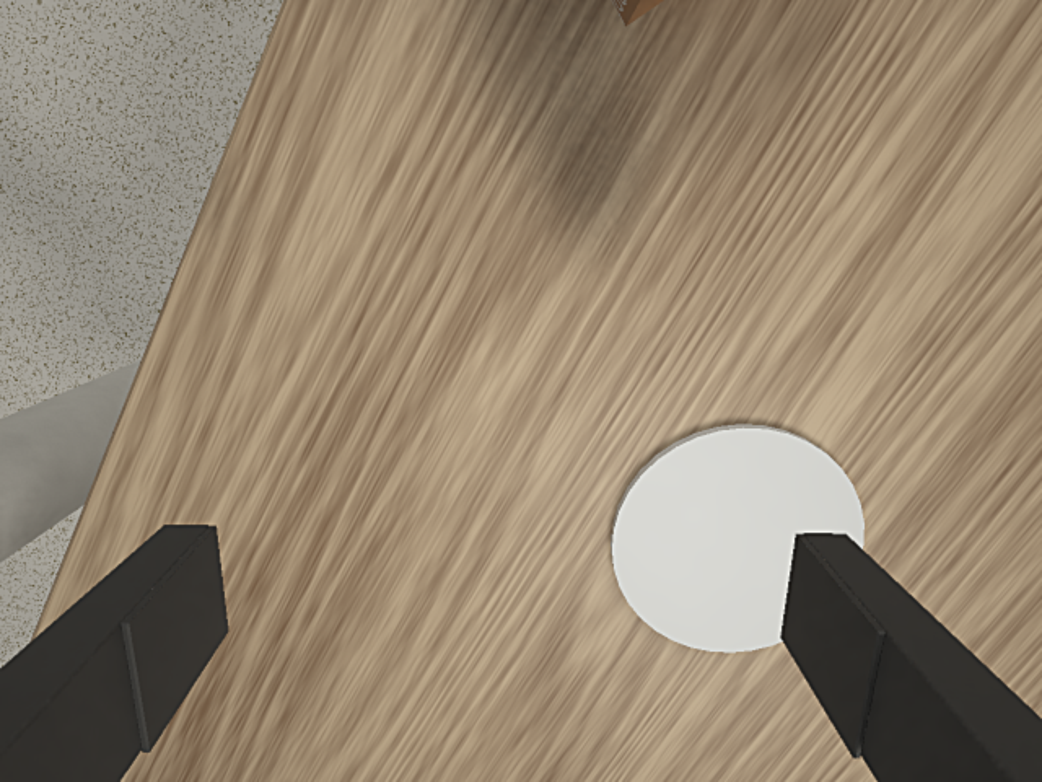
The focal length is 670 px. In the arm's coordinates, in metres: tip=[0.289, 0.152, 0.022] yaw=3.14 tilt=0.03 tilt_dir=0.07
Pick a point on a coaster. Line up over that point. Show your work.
Coaster: at (725, 533)
Going straight down, the gripper lands at: (518, 403)
Error right in the picture ≈ 0.075 m
Error up in the picture ≈ -0.047 m
Picture right, in the arm's axes = (cos(yaw), sin(yaw)) = (cos(3.14), sin(3.14)) = (-1.000, 0.002)
Picture up, in the arm's axes = (-sin(yaw), cos(yaw)) = (-0.002, -1.000)
Move = error right · picture right + error up · picture up = 0.075 · (-1.000, 0.002) + (-0.047) · (-0.002, -1.000) = (-0.075, 0.047) m
Target = tip + move = (0.289, 0.152) + (-0.075, 0.047) = (0.214, 0.199) m
Length of the move = √((-0.075)² + 0.047²) = 0.089 m
Lined up to begin with (within 0.02 m)? 0.089 ≥ 0.02, so no
